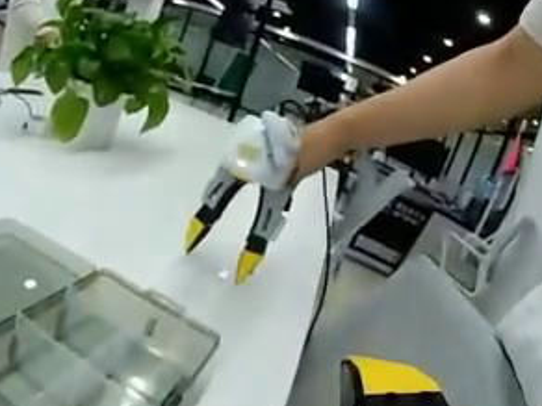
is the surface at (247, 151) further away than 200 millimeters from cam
yes
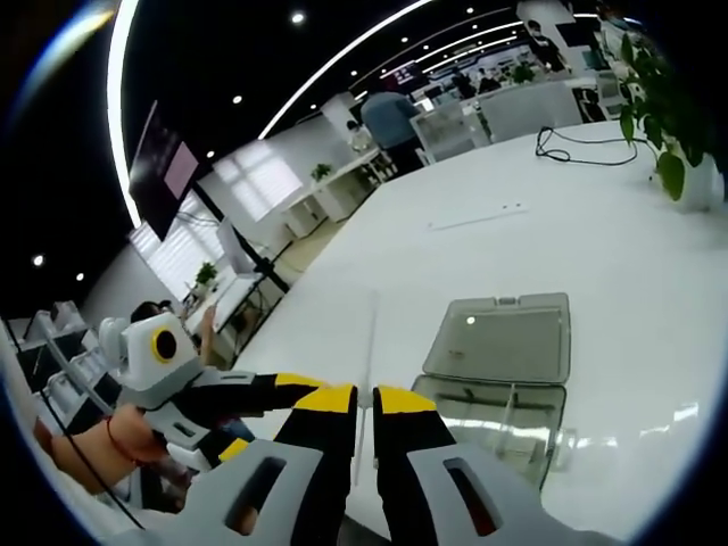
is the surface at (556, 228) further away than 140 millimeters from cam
yes
